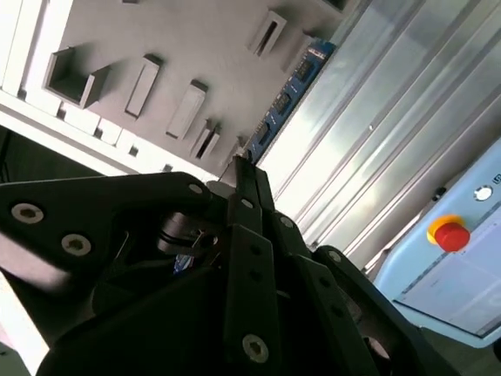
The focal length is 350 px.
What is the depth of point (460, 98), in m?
0.328
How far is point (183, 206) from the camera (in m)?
0.108
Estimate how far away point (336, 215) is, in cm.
39.8
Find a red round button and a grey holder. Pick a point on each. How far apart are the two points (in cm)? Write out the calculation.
Red round button: pixel (451, 235), depth ~ 33.6 cm
Grey holder: pixel (74, 87), depth ~ 31.1 cm
Gap across the image ~ 38.5 cm
Depth gap = 33.6 - 31.1 = 2.5 cm
Distance = sqrt(gap across the image**2 + depth gap**2) = sqrt(38.5**2 + 2.5**2) = 38.6 cm
